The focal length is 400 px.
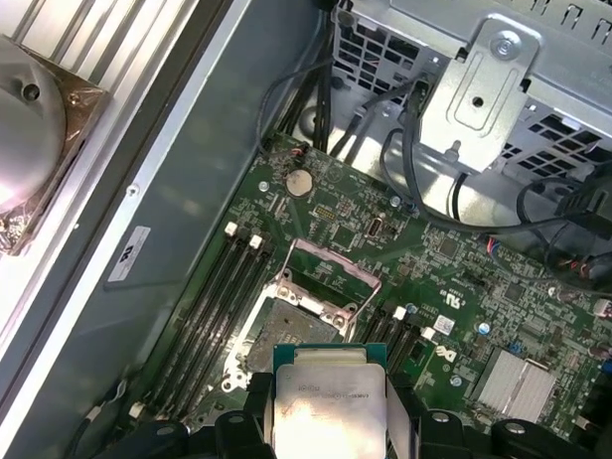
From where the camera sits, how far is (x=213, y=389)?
292mm

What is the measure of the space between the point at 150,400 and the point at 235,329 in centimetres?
8.1

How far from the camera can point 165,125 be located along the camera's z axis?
0.156 m

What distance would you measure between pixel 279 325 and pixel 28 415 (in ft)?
0.544

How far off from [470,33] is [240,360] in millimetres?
262

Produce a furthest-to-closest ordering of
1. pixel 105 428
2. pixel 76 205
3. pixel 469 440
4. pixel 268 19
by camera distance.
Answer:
pixel 76 205 > pixel 105 428 > pixel 268 19 > pixel 469 440

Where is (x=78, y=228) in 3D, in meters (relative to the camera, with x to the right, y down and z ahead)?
(-0.089, -0.001, 0.153)

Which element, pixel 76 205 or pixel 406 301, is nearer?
pixel 406 301

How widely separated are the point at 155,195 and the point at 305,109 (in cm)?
18.7

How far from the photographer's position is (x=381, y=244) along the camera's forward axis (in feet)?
0.977

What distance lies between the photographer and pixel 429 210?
0.291 meters

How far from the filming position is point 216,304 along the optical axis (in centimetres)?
29.6

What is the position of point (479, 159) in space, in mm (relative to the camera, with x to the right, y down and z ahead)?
(97, -39, 219)

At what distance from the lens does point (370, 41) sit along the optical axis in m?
0.251

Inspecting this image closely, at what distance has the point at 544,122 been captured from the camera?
0.238 m

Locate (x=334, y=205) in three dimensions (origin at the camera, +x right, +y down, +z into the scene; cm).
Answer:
(2.2, -1.8, 30.1)

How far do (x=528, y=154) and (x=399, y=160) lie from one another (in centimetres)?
9.1

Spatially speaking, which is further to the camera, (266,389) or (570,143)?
(570,143)

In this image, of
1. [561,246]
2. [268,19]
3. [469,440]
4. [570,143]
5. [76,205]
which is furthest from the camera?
[76,205]

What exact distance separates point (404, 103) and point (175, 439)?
10.86 inches

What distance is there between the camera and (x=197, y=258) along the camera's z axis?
0.296 m

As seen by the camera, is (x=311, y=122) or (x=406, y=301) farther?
(x=311, y=122)

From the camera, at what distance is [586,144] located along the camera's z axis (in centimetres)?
23.7
